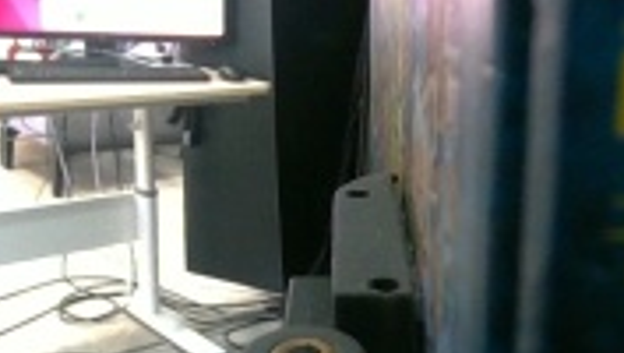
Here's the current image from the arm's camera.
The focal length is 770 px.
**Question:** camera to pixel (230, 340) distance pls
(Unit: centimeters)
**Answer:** Roughly 214.6 centimeters from the viewpoint.

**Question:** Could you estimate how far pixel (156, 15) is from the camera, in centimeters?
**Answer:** 201.0 centimeters from the camera.

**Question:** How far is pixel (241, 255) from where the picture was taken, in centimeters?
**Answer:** It's 217.6 centimeters away.

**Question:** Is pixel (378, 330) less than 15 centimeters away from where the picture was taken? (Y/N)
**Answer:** Y

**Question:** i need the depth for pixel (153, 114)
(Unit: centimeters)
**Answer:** The depth is 212.7 centimeters.

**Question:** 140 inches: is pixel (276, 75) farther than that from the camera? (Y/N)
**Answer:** N

